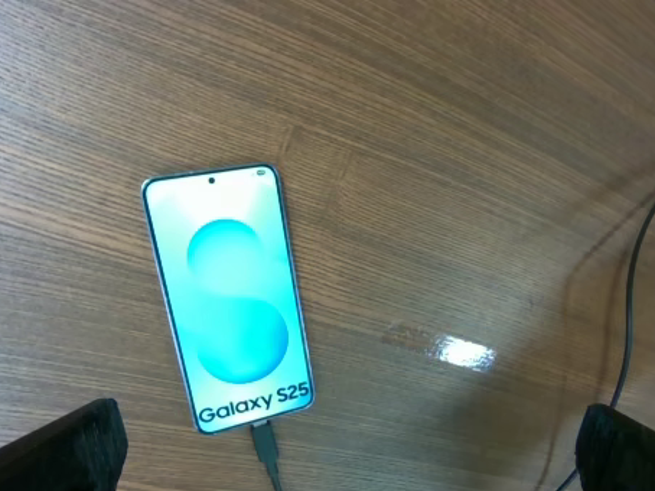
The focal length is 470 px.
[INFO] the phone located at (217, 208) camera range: 9.7 inches.
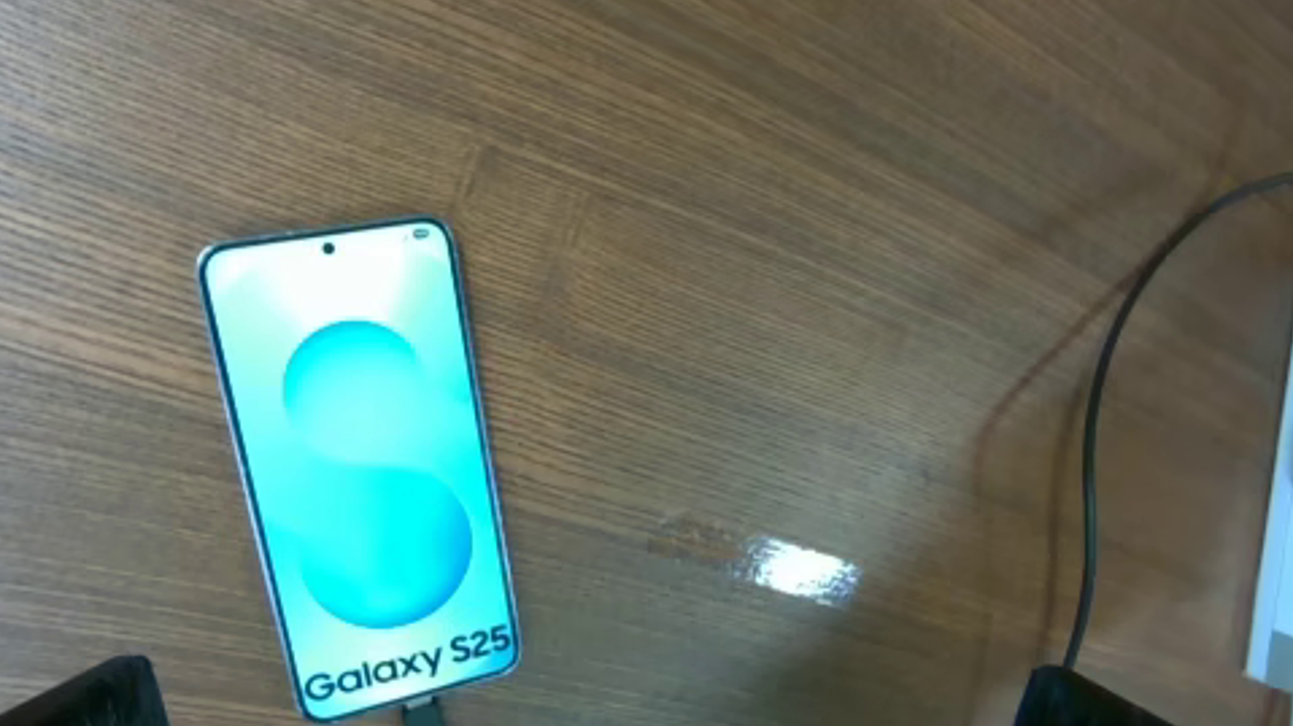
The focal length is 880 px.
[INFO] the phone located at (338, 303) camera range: 9.7 inches.
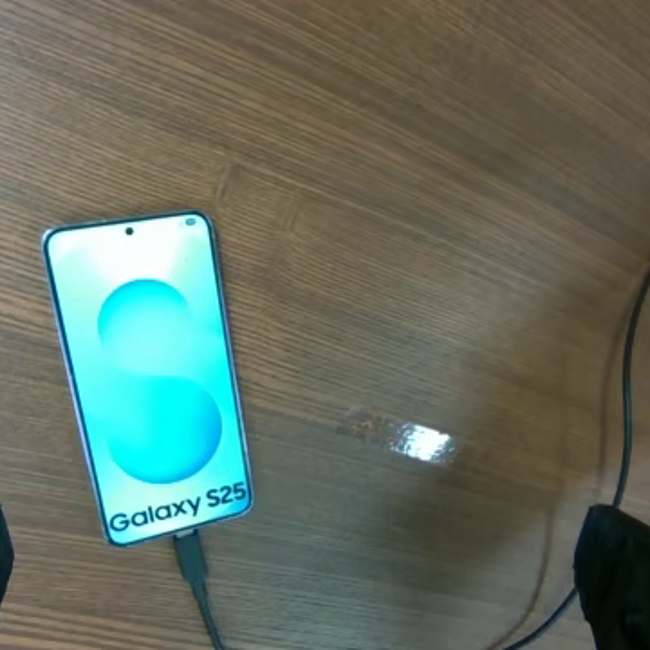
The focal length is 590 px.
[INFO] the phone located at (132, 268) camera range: 9.8 inches.
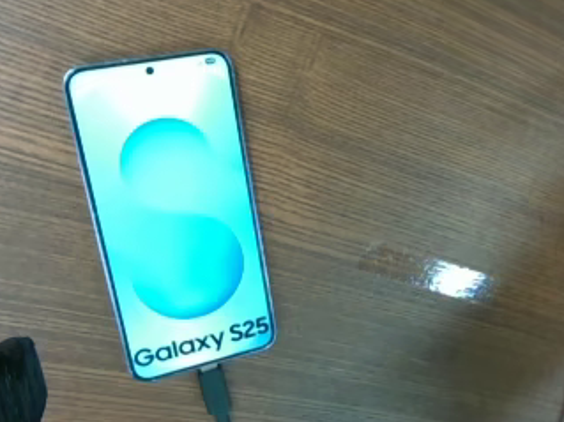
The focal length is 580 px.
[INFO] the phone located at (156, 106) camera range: 9.7 inches.
